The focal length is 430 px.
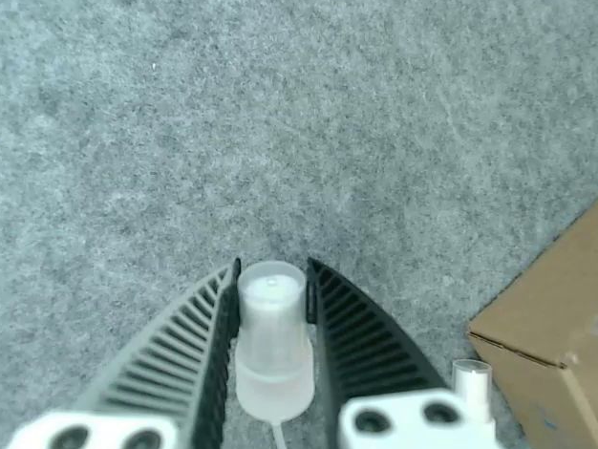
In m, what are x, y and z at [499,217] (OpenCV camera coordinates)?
(0.111, -0.004, 0.241)

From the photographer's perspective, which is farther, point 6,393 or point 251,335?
point 6,393

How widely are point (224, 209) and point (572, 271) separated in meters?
0.185

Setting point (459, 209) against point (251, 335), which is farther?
point (459, 209)

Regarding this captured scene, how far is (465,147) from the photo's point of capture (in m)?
0.235

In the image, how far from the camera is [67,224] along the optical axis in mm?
179

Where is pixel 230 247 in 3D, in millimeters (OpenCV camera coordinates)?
(-31, 11, 196)

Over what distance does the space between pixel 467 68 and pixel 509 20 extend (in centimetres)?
4.8

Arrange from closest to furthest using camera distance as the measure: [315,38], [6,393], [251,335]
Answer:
[251,335] < [6,393] < [315,38]

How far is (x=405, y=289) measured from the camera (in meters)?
0.226

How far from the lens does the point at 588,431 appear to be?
18.7 centimetres

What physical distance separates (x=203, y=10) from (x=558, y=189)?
0.724 feet

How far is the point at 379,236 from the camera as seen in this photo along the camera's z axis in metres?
0.221

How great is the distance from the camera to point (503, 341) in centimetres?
21.3

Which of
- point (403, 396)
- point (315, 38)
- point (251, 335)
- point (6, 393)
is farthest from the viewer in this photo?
point (315, 38)

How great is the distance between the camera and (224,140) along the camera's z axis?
196 mm

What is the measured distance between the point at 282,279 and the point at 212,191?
2.88 inches

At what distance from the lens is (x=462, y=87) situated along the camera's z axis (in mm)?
237

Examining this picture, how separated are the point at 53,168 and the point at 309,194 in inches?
4.33

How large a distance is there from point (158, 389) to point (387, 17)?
21.2 cm

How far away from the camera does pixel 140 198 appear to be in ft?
0.612

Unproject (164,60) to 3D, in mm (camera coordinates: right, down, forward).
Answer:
(-59, -72, 191)
